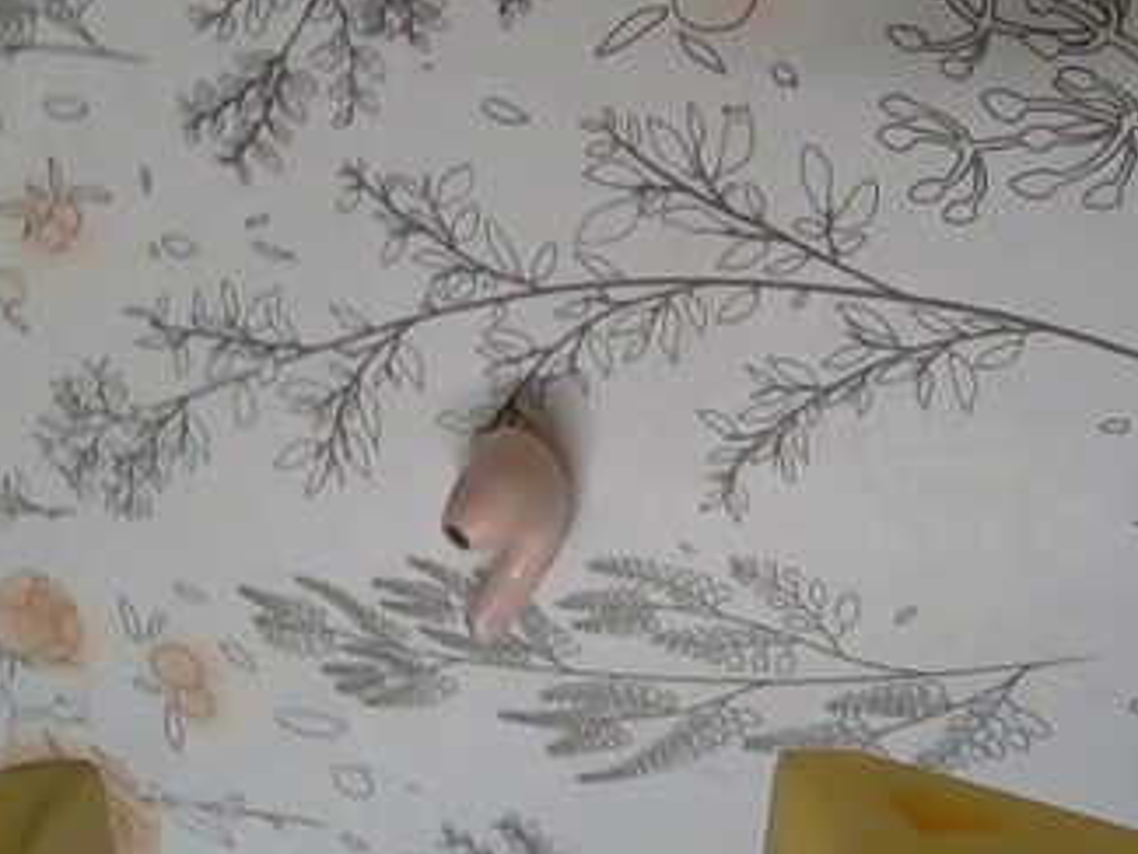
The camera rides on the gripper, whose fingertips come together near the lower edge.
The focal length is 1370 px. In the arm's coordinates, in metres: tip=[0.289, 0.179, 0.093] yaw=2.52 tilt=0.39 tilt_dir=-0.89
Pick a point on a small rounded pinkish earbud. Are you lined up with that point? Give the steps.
Small rounded pinkish earbud: pixel (509, 505)
Spot straight below the gripper: (683, 377)
Offset right in the picture ≈ -0.018 m
Offset up in the picture ≈ -0.014 m
Picture right, in the arm's axes = (cos(yaw), sin(yaw)) = (cos(2.52), sin(2.52)) = (-0.813, 0.582)
Picture up, in the arm's axes = (-sin(yaw), cos(yaw)) = (-0.582, -0.813)
Move = offset right × picture right + offset up × picture up = -0.018 × (-0.813, 0.582) + (-0.014) × (-0.582, -0.813) = (0.023, 0.001) m
Goal = tip + move = (0.289, 0.179) + (0.023, 0.001) = (0.312, 0.180) m
Distance to move = √(0.023² + 0.001²) = 0.023 m
Lined up (within 0.02 m)? 0.023 ≥ 0.02, so no
